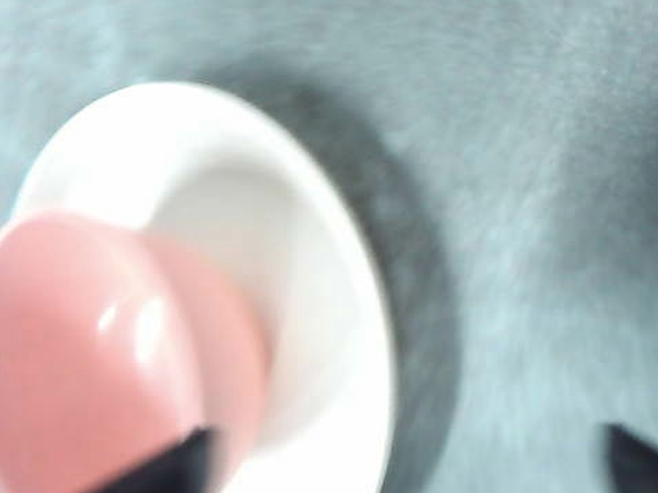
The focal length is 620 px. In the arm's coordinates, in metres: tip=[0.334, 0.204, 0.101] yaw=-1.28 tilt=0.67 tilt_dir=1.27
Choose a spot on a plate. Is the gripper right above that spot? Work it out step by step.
Plate: at (329, 310)
Where the gripper would land: (539, 395)
Gap right in the picture ≈ -0.067 m
Gap up in the picture ≈ 0.022 m
Picture right, in the arm's axes = (cos(yaw), sin(yaw)) = (cos(-1.28), sin(-1.28)) = (0.287, -0.958)
Picture up, in the arm's axes = (-sin(yaw), cos(yaw)) = (0.958, 0.287)
Move = gap right · picture right + gap up · picture up = -0.067 · (0.287, -0.958) + 0.022 · (0.958, 0.287) = (0.002, 0.071) m
Target = tip + move = (0.334, 0.204) + (0.002, 0.071) = (0.336, 0.275) m
Distance to move = √(0.002² + 0.071²) = 0.071 m
Lined up (within 0.02 m)? 0.071 ≥ 0.02, so no
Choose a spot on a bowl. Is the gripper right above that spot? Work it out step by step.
Bowl: at (79, 367)
Where the gripper would land: (539, 395)
Gap right in the picture ≈ -0.177 m
Gap up in the picture ≈ -0.003 m
Picture right, in the arm's axes = (cos(yaw), sin(yaw)) = (cos(-1.28), sin(-1.28)) = (0.287, -0.958)
Picture up, in the arm's axes = (-sin(yaw), cos(yaw)) = (0.958, 0.287)
Move = gap right · picture right + gap up · picture up = -0.177 · (0.287, -0.958) + (-0.003) · (0.958, 0.287) = (-0.054, 0.169) m
Target = tip + move = (0.334, 0.204) + (-0.054, 0.169) = (0.280, 0.373) m
Distance to move = √((-0.054)² + 0.169²) = 0.177 m
Lined up (within 0.02 m)? 0.177 ≥ 0.02, so no
